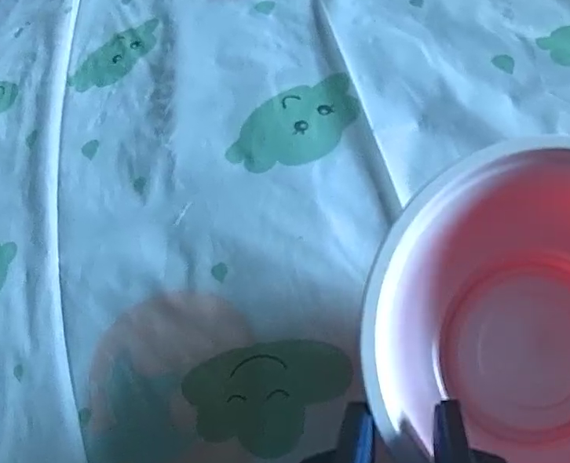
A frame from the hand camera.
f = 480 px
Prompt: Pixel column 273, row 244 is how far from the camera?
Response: 200 mm.

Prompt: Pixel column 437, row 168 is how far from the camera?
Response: 195 mm.

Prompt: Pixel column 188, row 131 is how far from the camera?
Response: 235 mm.

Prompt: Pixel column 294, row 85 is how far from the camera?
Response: 231 mm.

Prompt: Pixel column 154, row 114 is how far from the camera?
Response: 248 mm.

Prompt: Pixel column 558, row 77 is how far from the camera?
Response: 200 mm.

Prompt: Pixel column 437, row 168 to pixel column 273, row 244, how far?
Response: 76 mm.

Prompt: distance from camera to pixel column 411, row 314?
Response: 128 mm.

